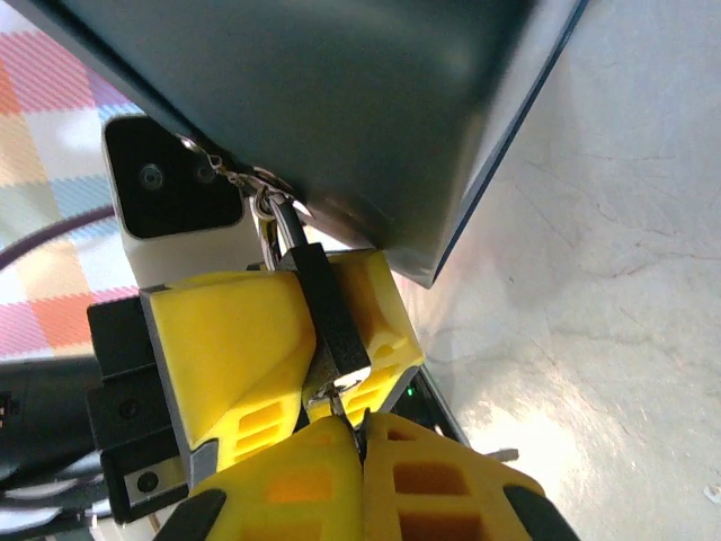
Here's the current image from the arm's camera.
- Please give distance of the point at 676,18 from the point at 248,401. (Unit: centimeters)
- 17.0 centimeters
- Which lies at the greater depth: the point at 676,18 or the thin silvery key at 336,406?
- the point at 676,18
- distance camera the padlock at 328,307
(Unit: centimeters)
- 8.5 centimeters
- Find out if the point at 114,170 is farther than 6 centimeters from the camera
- yes
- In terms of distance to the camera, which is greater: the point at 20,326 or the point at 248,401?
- the point at 20,326
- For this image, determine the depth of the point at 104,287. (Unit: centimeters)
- 65.9 centimeters
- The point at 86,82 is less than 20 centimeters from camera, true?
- no
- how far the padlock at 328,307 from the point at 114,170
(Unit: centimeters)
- 10.1 centimeters
